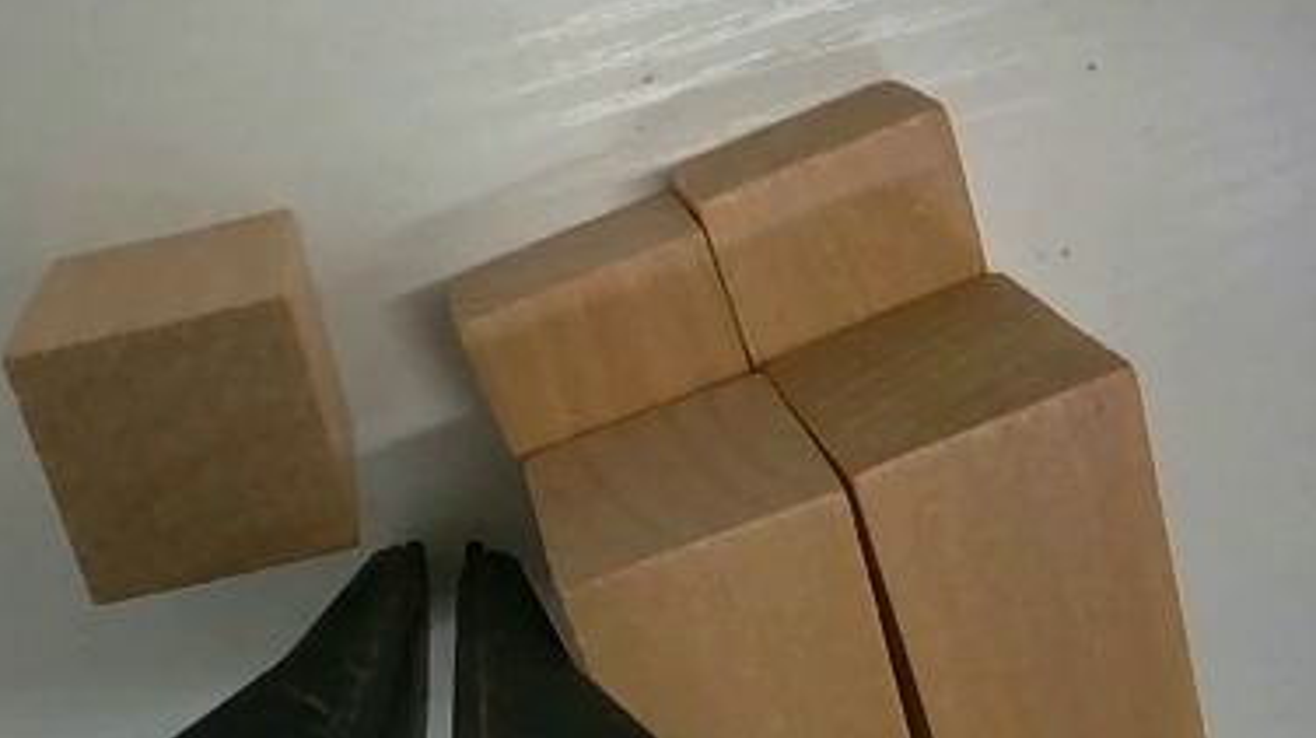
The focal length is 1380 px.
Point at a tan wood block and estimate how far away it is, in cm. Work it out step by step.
Location: (705, 554)
Edge pixels: (577, 644), (862, 569)
Apparent size = sqrt((862 - 577)^2 + (644 - 569)^2) = 295 px
True size ≈ 2.4 cm
Distance = focal length * true size / apparent size = 1380 * 2.4 / 295 = 11.2 cm
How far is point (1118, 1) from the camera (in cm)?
13.5
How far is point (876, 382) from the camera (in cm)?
12.2
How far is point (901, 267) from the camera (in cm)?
13.0
